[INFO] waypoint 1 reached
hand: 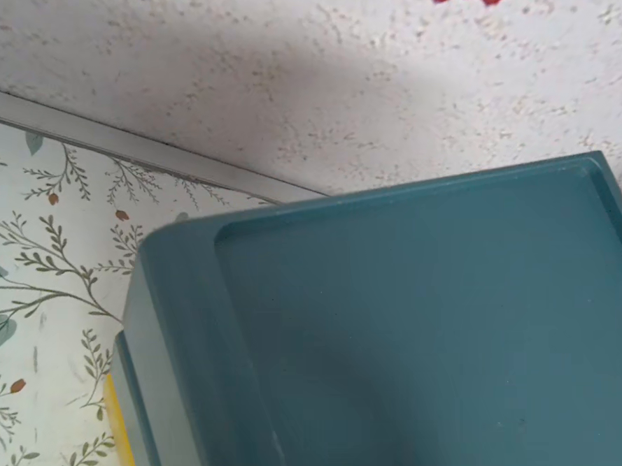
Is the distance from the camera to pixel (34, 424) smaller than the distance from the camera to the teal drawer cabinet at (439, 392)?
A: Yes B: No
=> B
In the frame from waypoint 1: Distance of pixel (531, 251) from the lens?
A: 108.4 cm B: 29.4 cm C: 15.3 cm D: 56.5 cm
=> C
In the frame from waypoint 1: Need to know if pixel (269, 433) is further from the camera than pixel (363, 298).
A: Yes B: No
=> B
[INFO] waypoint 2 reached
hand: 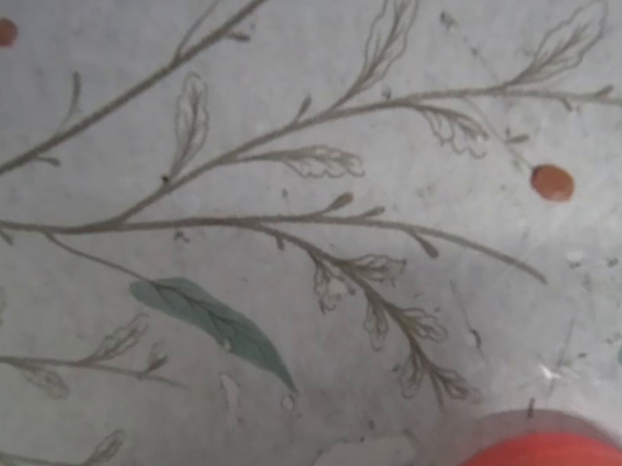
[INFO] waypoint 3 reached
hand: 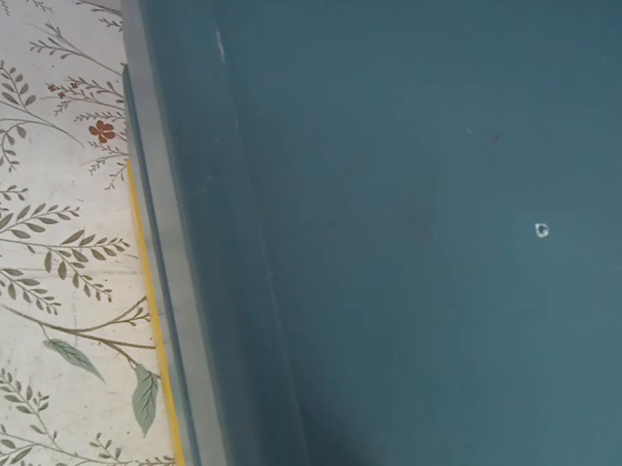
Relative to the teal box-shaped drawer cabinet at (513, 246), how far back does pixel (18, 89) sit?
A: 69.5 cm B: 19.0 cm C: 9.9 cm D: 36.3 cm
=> B
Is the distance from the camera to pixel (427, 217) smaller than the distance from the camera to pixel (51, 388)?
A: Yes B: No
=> A
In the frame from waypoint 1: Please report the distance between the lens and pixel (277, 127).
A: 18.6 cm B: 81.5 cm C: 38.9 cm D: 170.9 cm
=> C
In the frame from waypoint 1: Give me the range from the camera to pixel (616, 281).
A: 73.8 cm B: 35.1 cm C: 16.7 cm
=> C
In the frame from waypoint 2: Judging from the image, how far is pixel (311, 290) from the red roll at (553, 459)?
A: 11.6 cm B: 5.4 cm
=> B
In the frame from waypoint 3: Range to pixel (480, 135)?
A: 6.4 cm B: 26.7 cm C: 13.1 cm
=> C
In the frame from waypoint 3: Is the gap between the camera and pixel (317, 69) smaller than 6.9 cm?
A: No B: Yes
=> A
